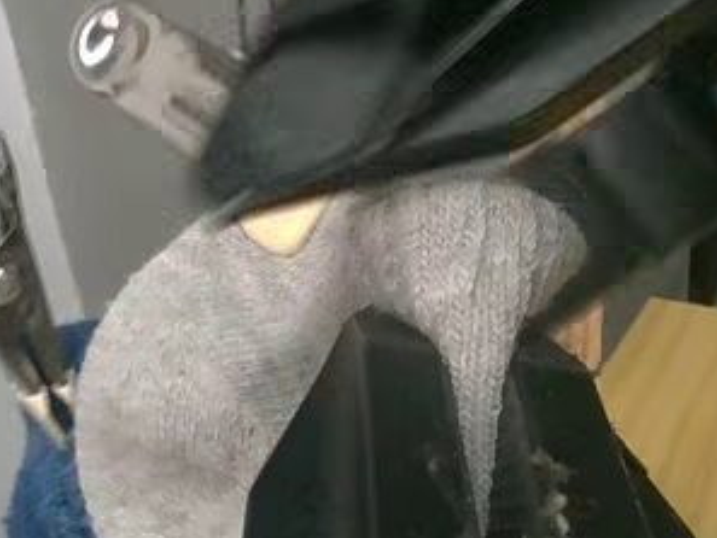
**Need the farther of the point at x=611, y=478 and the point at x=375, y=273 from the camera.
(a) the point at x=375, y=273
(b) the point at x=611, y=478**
(a) the point at x=375, y=273

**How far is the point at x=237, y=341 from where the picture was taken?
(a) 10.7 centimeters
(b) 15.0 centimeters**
(a) 10.7 centimeters

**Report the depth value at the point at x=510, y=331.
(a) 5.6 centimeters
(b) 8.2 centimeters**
(b) 8.2 centimeters

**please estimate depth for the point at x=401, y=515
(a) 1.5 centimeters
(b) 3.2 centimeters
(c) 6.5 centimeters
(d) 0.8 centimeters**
(c) 6.5 centimeters

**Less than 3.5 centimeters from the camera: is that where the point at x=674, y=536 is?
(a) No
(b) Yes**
(a) No

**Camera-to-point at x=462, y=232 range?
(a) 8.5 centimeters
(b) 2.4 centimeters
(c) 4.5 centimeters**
(a) 8.5 centimeters

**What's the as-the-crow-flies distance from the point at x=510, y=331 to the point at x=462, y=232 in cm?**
1.0 centimeters

